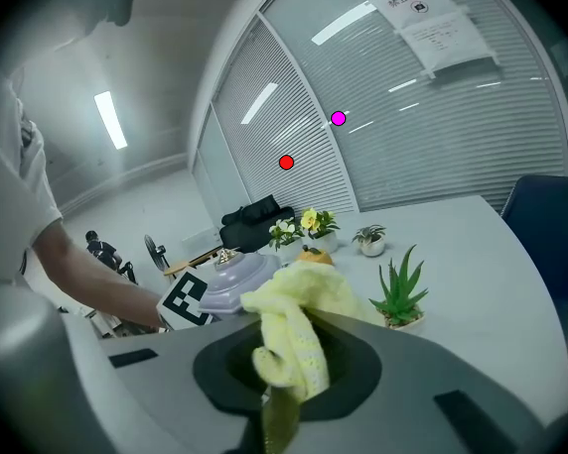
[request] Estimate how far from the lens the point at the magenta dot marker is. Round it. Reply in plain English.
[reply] The estimated depth of the point at the magenta dot marker from the camera is 26 inches.
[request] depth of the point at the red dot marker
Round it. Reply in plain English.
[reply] From where the picture was taken, the point at the red dot marker is about 41 inches away.
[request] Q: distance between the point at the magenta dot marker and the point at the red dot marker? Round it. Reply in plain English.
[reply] A straight line from the point at the magenta dot marker to the point at the red dot marker would be 18 inches long.
